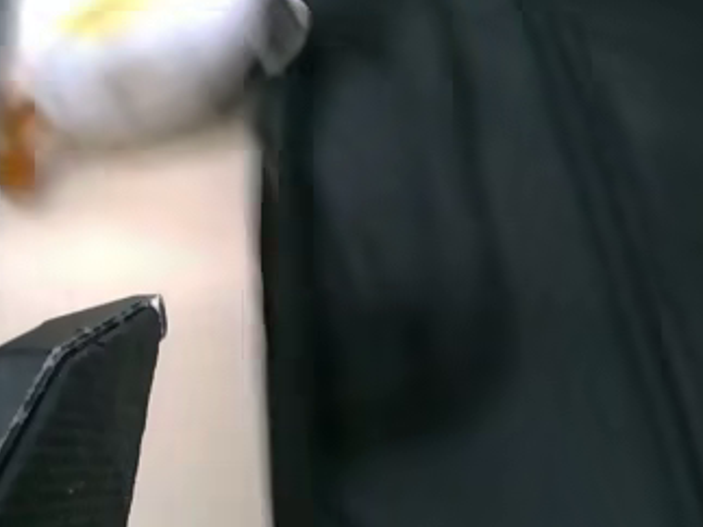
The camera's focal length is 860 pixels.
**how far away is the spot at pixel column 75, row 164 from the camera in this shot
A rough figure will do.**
0.31 meters

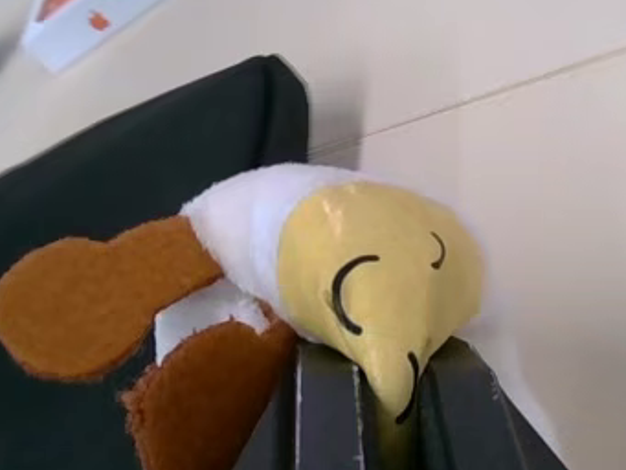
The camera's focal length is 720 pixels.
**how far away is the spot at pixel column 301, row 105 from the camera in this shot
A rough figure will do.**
0.23 meters

